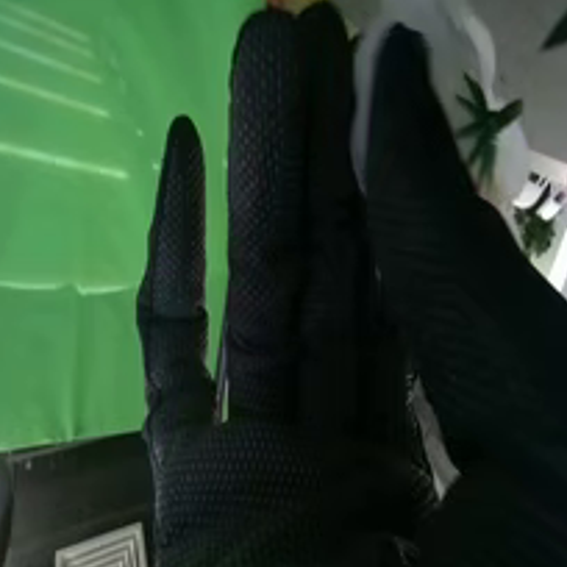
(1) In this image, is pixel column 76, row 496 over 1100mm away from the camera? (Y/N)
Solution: Y.
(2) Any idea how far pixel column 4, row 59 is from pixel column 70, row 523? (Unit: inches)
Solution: Approximately 67.6in.
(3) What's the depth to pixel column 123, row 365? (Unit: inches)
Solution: Approximately 48.6in.
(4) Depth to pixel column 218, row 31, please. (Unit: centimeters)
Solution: Approximately 107.5cm.
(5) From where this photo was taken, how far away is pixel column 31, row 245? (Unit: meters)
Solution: Approximately 0.965m.
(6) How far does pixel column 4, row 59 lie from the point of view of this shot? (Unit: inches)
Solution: Approximately 32.3in.
